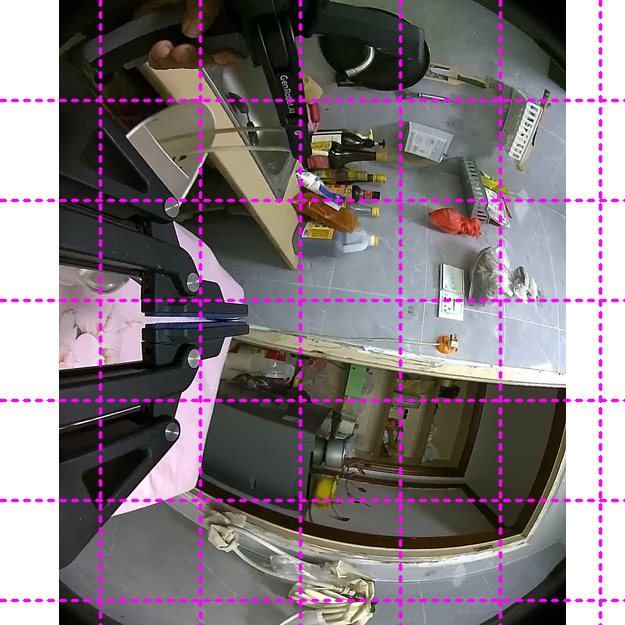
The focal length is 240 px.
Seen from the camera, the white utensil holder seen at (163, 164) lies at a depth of 148 mm.
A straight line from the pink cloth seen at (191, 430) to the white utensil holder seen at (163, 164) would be 418 mm long.
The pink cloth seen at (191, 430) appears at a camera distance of 373 mm.
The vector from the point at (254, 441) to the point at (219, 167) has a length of 1101 mm.
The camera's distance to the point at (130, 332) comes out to 246 mm.
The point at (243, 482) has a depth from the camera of 997 mm.
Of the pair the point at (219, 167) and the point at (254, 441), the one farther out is the point at (254, 441).
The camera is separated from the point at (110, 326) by 216 mm.
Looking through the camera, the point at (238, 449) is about 1037 mm away.
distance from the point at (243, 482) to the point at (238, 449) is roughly 202 mm
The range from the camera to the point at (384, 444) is 1666 mm.
